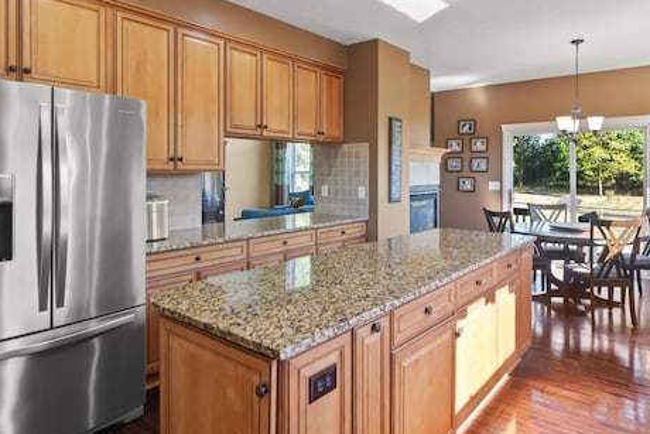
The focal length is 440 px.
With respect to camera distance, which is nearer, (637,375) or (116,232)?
(116,232)

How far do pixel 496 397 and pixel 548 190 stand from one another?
175 inches

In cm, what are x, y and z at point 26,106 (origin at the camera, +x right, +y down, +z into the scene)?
(-133, -50, 200)

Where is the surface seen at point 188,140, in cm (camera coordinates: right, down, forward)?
(-101, -57, 327)

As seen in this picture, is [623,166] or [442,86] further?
[442,86]

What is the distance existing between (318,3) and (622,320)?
3855mm

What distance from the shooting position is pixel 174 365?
1.48m

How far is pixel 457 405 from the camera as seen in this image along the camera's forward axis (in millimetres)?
2031

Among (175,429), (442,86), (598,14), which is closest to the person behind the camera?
(175,429)

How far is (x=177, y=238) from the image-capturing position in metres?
3.11

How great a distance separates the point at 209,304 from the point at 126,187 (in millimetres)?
1205

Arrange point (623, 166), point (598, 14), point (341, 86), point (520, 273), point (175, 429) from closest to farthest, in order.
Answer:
point (175, 429) → point (520, 273) → point (598, 14) → point (341, 86) → point (623, 166)

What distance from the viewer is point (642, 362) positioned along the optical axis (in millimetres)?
3043

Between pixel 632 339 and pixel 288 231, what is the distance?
9.55 feet

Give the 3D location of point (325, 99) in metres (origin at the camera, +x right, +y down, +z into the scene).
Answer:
(0.01, -1.19, 4.37)

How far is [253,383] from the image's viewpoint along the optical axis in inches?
47.7

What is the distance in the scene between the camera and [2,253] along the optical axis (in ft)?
6.55

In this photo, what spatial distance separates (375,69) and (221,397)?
3.67 metres

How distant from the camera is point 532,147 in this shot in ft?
20.6

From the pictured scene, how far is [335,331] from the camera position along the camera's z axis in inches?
51.0

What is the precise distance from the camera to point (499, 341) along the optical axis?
8.14 feet

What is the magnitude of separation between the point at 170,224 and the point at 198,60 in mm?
1287
